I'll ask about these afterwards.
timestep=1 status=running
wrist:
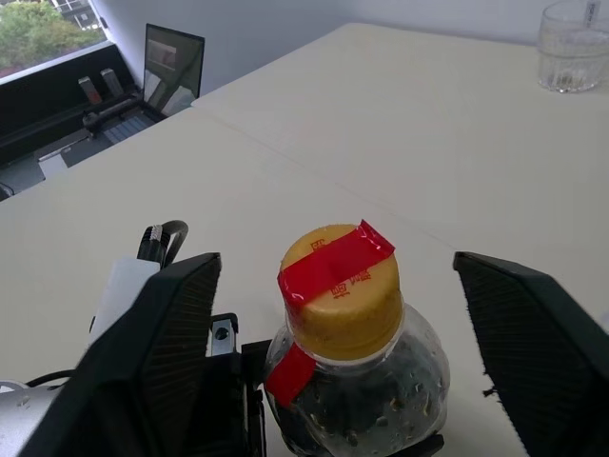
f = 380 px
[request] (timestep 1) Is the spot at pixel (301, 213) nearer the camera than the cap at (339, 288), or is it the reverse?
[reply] the cap at (339, 288)
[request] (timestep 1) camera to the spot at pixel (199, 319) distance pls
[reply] 83 mm
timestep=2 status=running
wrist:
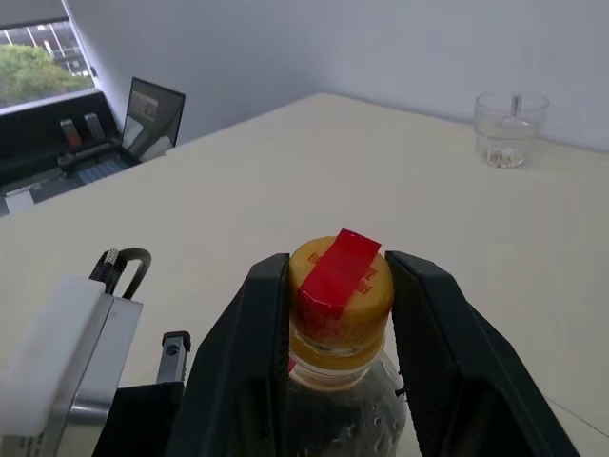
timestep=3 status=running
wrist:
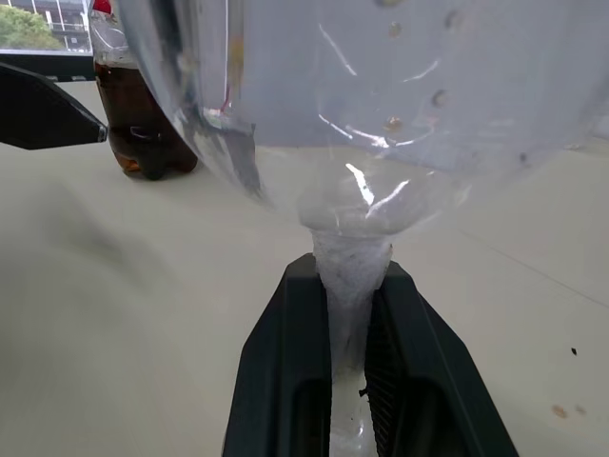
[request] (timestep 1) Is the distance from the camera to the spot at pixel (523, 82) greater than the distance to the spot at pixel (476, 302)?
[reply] yes
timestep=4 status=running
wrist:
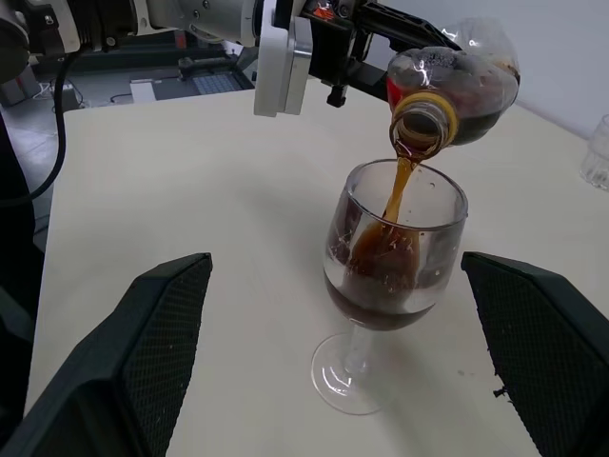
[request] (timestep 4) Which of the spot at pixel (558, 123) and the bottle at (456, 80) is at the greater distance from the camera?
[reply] the spot at pixel (558, 123)
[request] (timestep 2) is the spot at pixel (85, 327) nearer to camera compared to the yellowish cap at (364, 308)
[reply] no
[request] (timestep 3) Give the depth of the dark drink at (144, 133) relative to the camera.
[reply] 272 mm
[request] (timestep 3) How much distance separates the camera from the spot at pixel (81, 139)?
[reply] 152 mm
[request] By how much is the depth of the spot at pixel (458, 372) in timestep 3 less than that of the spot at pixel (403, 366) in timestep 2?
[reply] 21 mm
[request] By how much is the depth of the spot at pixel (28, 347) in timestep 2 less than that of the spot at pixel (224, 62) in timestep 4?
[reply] 955 mm
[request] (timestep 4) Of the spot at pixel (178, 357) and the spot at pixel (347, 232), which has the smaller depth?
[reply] the spot at pixel (178, 357)
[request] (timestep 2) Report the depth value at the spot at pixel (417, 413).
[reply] 74 mm
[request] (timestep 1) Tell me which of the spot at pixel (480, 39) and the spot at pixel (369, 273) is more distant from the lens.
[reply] the spot at pixel (480, 39)
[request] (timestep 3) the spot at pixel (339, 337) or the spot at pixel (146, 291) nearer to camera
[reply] the spot at pixel (339, 337)
